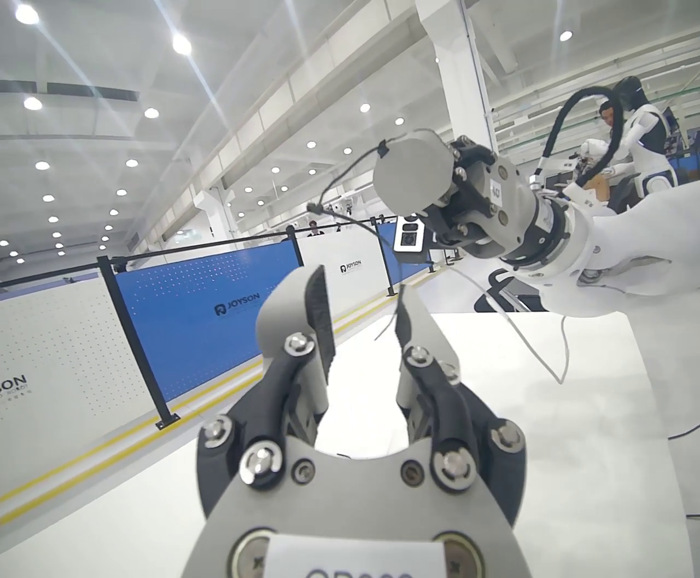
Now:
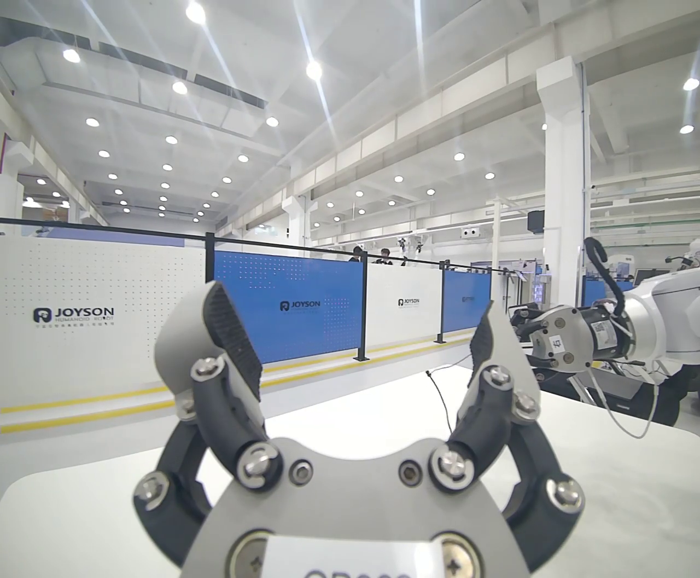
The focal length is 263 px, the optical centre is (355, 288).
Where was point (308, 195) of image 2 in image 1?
[220, 184]
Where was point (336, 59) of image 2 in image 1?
[203, 27]
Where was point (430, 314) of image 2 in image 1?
[374, 271]
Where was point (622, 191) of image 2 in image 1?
[519, 108]
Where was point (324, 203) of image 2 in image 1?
[240, 189]
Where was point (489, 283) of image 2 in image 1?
hidden
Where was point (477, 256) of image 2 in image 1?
hidden
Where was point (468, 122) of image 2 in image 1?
[363, 70]
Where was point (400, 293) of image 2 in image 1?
[339, 259]
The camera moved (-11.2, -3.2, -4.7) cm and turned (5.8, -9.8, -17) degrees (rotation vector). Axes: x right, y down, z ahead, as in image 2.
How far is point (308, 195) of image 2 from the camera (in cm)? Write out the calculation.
Same point in image 1: (220, 184)
Lens distortion: small
Corrected for the turn = (220, 184) rotated by (-5.8, 9.8, 17) degrees = (304, 193)
Parallax in x = 304 - 308 = -4 px, too small to triangulate
Estimated depth ≈ 691.4 cm
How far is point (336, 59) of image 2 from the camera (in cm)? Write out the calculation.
Same point in image 1: (203, 27)
Lens distortion: too large to triangulate
Estimated depth ≈ 429.4 cm
